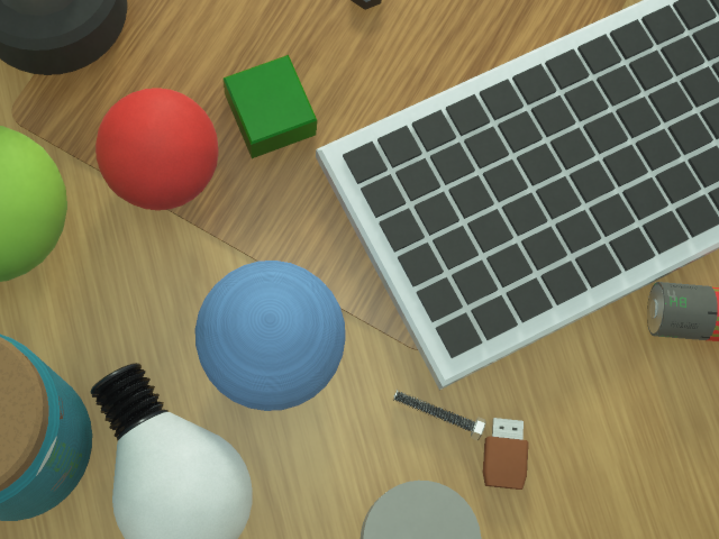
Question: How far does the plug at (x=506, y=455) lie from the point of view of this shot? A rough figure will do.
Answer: around 0.51 m

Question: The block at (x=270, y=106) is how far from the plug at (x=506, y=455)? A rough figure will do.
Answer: around 0.20 m

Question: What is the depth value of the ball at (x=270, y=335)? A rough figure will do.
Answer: around 0.45 m

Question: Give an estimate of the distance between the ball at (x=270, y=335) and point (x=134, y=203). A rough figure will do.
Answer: around 0.10 m

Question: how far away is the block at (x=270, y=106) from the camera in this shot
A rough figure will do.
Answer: around 0.53 m

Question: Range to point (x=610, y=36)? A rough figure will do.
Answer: around 0.56 m

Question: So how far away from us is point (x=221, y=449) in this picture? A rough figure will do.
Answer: around 0.46 m

